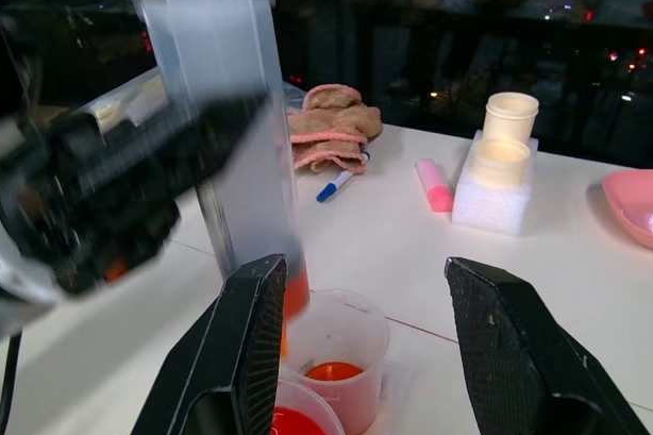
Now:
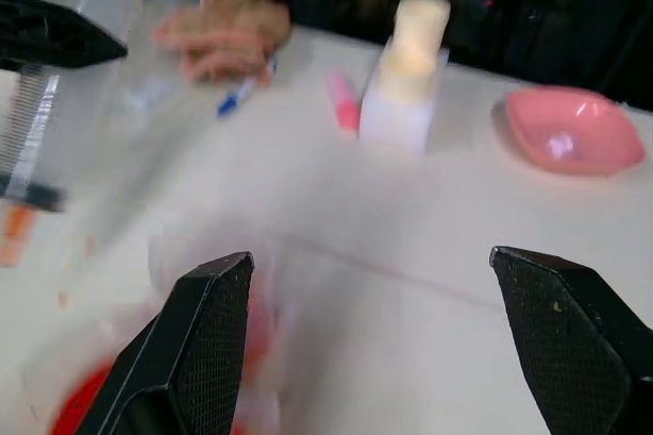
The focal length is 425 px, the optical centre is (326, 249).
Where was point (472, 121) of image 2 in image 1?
[567, 203]
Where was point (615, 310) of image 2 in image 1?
on the gripper
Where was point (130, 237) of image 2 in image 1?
hidden
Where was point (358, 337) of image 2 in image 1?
[463, 420]
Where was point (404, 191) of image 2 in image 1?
hidden
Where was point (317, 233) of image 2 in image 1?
[415, 312]
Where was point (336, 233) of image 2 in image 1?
[434, 312]
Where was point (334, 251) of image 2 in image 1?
[432, 330]
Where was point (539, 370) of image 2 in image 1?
on the gripper
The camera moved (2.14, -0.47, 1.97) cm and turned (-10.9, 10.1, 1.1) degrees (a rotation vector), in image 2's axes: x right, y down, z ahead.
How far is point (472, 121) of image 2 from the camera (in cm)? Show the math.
In image 1: (567, 203)
Lens distortion: small
Without the rotation = (567, 203) rotated by (10.9, -10.1, -1.1) degrees = (481, 122)
Disparity in x = 481 - 472 = 9 px, too small to triangulate
Depth ~ 54.0 cm
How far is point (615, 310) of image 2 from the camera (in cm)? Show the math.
In image 1: it moves with the camera, so can't triangulate
Depth ~ 6.7 cm
